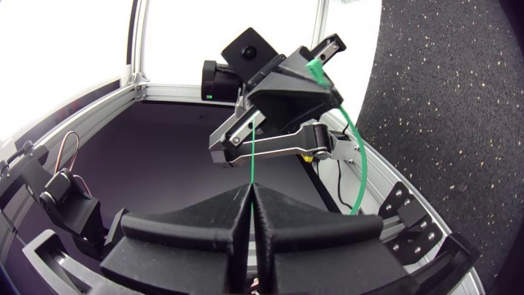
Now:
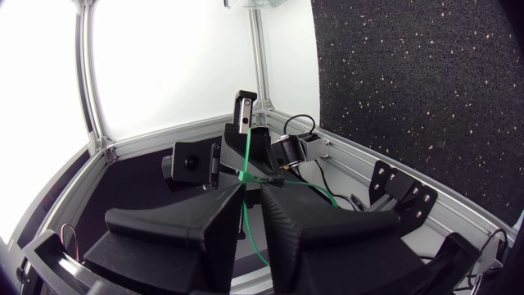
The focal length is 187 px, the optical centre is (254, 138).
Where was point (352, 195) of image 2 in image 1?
[360, 209]
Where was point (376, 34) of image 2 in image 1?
[434, 59]
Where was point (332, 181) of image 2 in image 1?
[346, 188]
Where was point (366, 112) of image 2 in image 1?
[403, 131]
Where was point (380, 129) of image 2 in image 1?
[411, 151]
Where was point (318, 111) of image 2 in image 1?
[357, 115]
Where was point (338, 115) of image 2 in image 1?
[375, 124]
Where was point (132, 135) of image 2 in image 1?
[167, 80]
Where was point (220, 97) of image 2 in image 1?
hidden
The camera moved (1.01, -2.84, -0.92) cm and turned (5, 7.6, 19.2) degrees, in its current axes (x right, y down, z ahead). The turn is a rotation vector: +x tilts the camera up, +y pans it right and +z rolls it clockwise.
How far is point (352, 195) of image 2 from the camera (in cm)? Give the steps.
Same point in image 1: (360, 209)
Lens distortion: too large to triangulate
Depth by eye ≈ 45.2 cm
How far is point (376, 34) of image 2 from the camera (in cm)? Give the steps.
Same point in image 1: (434, 59)
Lens distortion: too large to triangulate
Depth by eye ≈ 26.6 cm
